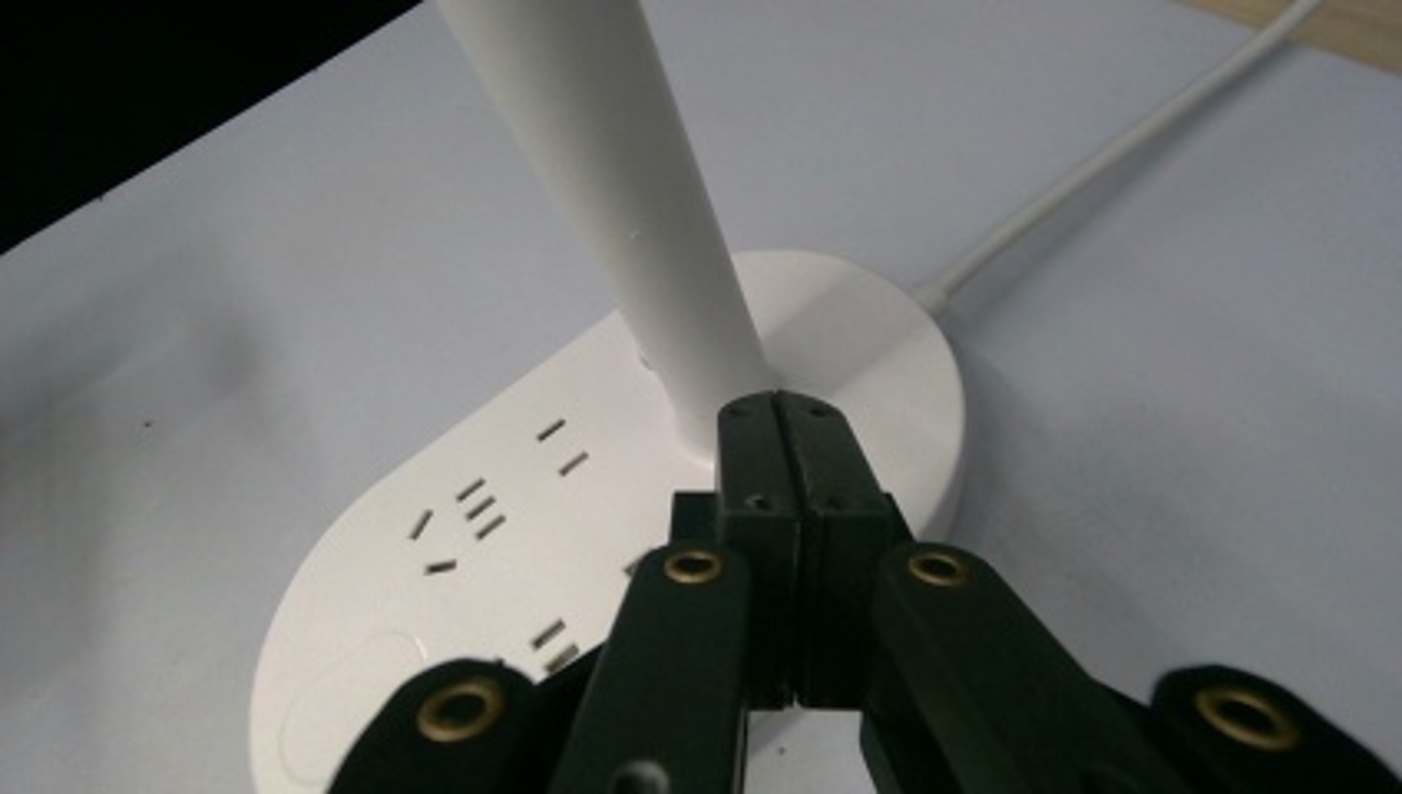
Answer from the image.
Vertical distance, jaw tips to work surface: 0.074 meters.
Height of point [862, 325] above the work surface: 0.030 meters.
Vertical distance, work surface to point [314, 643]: 0.031 meters.
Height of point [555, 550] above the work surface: 0.031 meters.
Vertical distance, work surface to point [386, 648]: 0.031 meters.
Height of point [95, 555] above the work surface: 0.000 meters.
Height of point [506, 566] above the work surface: 0.031 meters.
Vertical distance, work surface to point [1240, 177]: 0.000 meters.
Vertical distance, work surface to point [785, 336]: 0.031 meters.
